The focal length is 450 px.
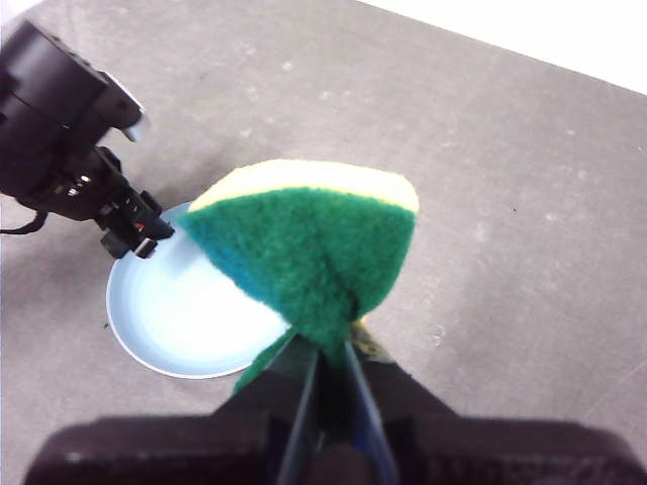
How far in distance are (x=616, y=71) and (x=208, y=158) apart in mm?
572

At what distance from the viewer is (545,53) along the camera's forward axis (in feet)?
2.198

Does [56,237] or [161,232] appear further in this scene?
[56,237]

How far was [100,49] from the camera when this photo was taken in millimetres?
681

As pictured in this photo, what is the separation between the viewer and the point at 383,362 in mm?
101

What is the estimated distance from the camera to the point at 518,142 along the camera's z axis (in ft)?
1.938

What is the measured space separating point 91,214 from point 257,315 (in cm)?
17.6

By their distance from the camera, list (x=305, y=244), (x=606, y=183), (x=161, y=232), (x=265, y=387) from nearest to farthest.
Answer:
(x=265, y=387) < (x=305, y=244) < (x=161, y=232) < (x=606, y=183)

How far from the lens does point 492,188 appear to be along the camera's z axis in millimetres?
551

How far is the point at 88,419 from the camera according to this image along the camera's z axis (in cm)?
40.8

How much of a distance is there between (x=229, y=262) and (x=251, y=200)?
0.017m

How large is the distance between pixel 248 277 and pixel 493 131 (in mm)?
561

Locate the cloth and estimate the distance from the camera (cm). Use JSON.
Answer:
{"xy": [312, 243], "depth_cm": 11.2}

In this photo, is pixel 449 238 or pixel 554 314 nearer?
pixel 554 314

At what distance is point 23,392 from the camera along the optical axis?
0.419m

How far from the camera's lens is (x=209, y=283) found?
1.561ft

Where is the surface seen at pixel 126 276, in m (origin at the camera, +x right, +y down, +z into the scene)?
(-0.210, 0.036, 0.471)

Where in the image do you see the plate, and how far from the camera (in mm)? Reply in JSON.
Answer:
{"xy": [182, 314], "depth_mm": 457}

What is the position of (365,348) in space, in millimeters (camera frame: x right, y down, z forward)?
(8, 26, 108)
